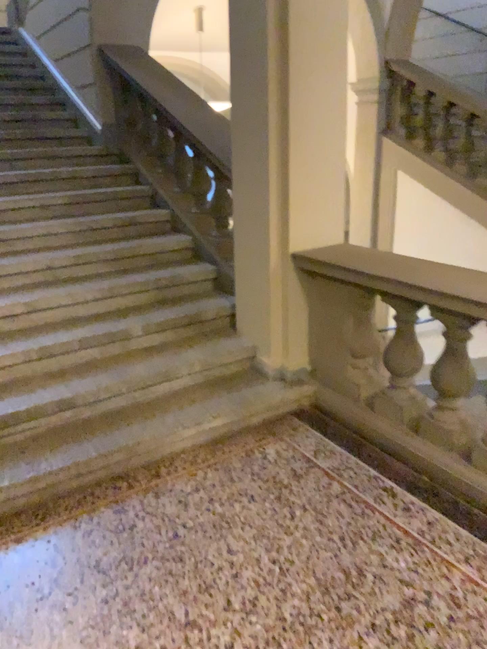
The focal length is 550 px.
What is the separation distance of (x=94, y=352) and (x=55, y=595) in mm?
1339

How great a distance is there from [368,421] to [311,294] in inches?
27.2

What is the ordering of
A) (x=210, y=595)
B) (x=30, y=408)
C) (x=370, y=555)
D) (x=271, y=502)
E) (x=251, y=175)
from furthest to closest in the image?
(x=251, y=175) > (x=30, y=408) > (x=271, y=502) > (x=370, y=555) > (x=210, y=595)

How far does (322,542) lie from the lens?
80.2 inches

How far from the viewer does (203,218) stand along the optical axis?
387 cm

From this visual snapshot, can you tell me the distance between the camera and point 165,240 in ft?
12.4

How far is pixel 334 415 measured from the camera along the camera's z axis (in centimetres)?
287

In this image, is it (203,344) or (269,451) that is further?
(203,344)

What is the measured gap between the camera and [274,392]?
2.89 meters

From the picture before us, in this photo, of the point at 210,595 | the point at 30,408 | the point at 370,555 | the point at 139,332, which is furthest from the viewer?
the point at 139,332

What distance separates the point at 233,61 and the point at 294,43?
13.6 inches

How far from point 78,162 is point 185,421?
285 cm

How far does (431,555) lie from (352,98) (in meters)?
2.12

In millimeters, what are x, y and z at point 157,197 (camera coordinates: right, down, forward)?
(-660, -928, 4227)

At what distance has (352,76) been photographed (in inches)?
107

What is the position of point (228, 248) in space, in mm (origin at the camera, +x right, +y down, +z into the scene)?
(-92, -450, 3561)

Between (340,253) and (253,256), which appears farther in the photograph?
(253,256)

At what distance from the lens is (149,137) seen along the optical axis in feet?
14.9

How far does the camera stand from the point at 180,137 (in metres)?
3.99

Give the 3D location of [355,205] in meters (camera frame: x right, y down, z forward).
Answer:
(0.60, -0.60, 2.91)

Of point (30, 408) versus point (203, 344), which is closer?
point (30, 408)

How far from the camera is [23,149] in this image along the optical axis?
4547mm

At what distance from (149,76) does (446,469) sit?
3.49 metres
